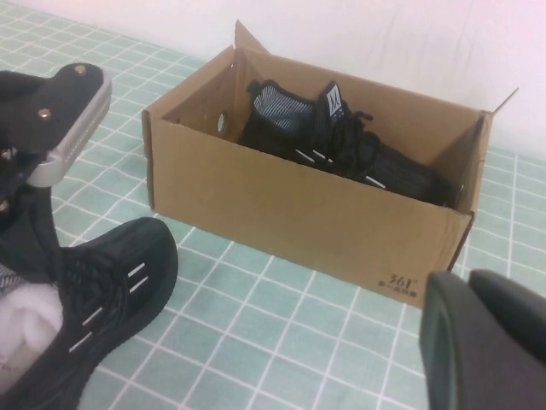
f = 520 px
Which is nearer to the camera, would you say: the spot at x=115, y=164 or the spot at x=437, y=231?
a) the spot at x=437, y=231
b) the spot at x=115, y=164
a) the spot at x=437, y=231
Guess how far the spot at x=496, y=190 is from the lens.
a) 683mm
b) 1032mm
a) 683mm
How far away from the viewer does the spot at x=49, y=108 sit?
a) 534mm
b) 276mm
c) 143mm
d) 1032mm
b) 276mm
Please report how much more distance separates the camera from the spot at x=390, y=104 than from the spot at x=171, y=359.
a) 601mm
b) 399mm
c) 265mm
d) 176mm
d) 176mm
